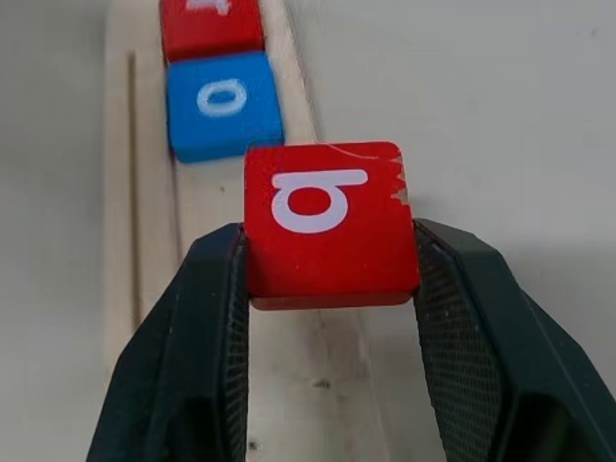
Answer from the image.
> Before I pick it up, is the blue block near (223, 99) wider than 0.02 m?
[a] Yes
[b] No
a
